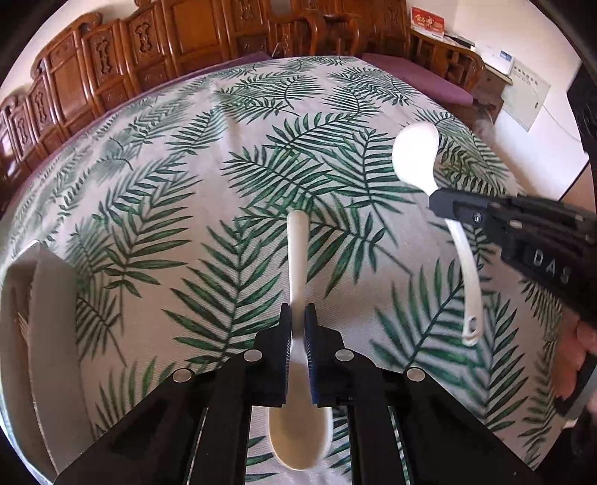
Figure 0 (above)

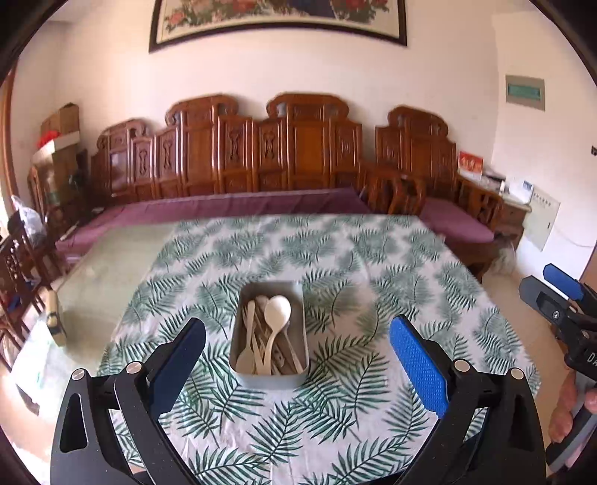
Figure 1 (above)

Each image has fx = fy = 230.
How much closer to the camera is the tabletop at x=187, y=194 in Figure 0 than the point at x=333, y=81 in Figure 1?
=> 100.3 centimeters
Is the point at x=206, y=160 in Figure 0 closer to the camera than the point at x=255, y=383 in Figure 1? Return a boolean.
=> True
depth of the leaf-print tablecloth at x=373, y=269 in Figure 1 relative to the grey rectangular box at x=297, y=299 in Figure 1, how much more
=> 11.2 centimeters
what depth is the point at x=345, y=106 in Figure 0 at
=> 25.3 centimeters
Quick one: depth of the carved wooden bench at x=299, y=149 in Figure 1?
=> 134.6 centimeters
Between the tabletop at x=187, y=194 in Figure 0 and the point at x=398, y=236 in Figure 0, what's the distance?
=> 17.4 centimeters
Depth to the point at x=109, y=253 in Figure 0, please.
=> 15.2 centimeters
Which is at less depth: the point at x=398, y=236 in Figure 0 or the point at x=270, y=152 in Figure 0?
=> The point at x=398, y=236 in Figure 0
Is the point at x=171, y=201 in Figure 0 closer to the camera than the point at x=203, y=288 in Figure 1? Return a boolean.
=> True
